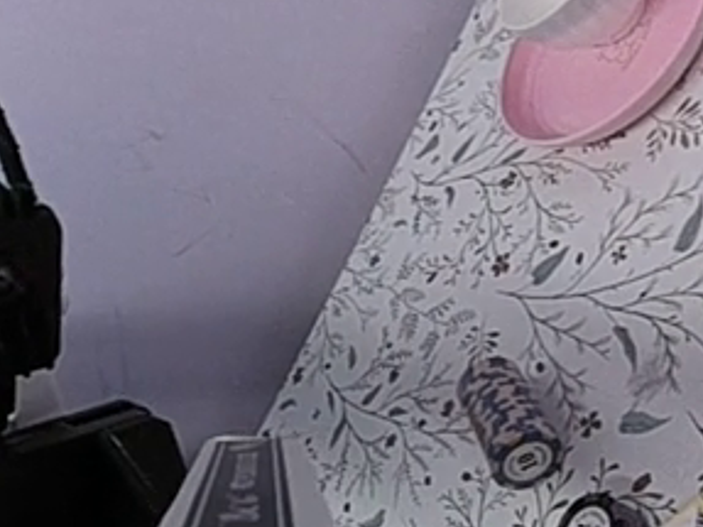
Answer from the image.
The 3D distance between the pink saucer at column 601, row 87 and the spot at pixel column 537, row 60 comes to 0.080 meters.
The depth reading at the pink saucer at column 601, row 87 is 0.553 meters.
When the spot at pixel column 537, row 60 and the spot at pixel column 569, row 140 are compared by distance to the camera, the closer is the spot at pixel column 569, row 140.
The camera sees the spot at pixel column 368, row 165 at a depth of 0.844 meters.
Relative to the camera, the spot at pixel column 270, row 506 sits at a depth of 0.089 meters.
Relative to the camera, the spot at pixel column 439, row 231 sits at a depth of 0.657 meters.
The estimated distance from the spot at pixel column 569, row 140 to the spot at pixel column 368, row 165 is 0.345 meters.
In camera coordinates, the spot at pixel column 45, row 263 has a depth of 0.217 meters.
